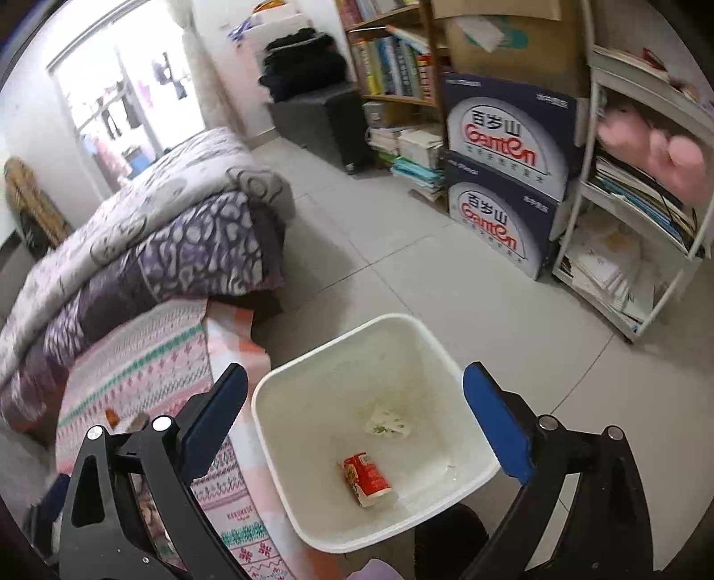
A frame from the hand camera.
Depth-wise, of the crumpled white wrapper near (386, 424) and the white bin near (442, 356), the nearer is the white bin.
The red carton near (366, 477) sits 36.3cm from the camera.
Comparing the point at (138, 369) and the point at (377, 132), the more distant object is the point at (377, 132).
In this image, the depth of the point at (391, 265) is roughly 77.0cm.
